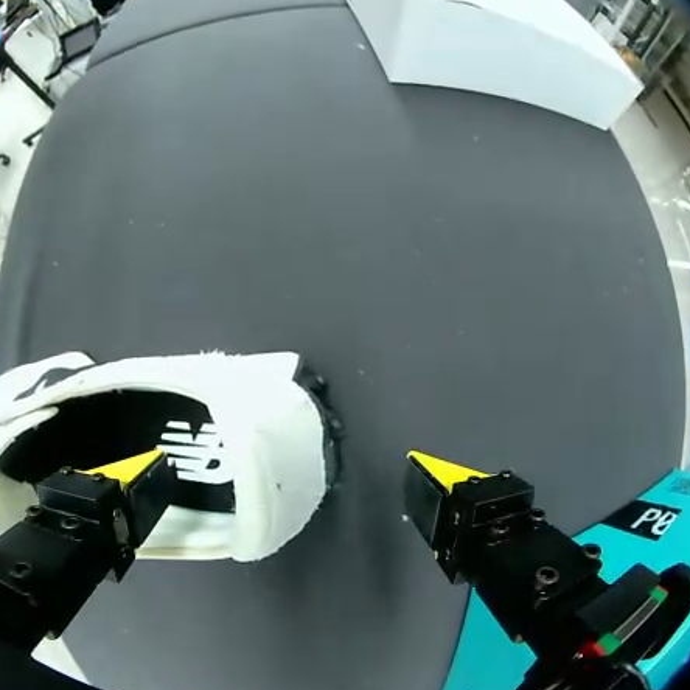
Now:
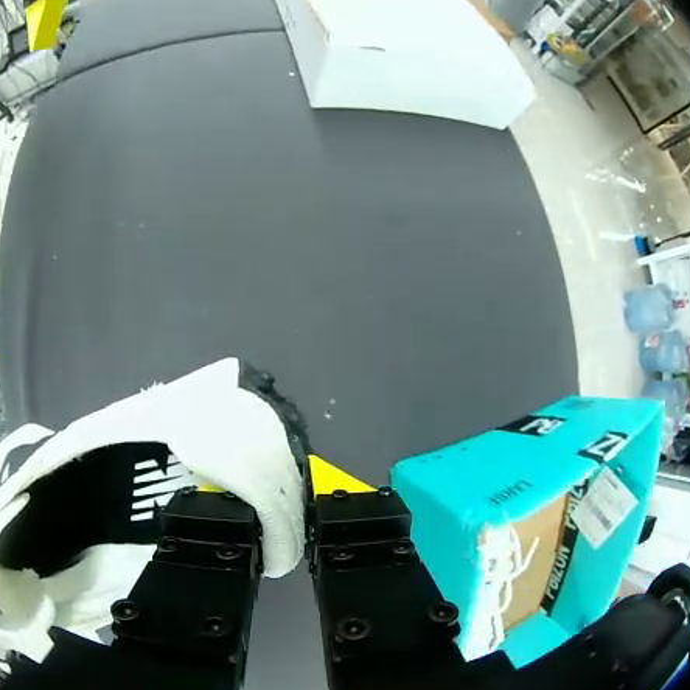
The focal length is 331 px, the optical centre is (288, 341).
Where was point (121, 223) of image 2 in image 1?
[137, 218]
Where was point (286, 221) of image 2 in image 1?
[360, 221]
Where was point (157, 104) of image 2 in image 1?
[195, 81]
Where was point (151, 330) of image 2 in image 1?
hidden
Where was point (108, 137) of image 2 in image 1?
[134, 119]
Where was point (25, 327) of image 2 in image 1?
[21, 341]
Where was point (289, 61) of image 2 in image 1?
[356, 34]
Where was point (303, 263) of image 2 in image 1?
[384, 283]
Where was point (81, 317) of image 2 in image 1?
[79, 338]
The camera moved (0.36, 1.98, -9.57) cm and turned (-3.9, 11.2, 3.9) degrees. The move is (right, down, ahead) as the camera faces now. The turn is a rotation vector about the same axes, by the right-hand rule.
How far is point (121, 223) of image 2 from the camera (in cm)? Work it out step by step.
Match in image 1: (137, 218)
Lens distortion: too large to triangulate
Depth by eye ≈ 28.3 cm
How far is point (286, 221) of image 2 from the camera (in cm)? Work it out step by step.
Match in image 1: (360, 221)
Lens distortion: too large to triangulate
Depth by eye ≈ 29.5 cm
